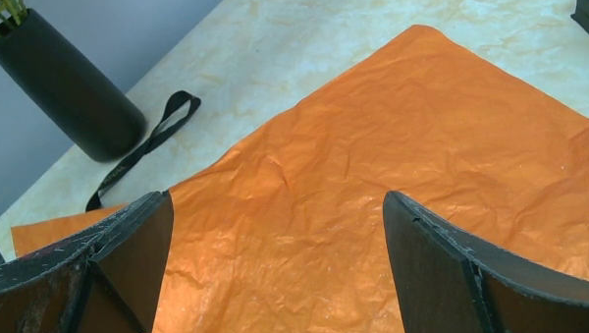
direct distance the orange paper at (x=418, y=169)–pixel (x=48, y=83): 0.447 meters
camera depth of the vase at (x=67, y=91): 0.525 meters
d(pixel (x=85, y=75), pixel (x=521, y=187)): 0.515 meters
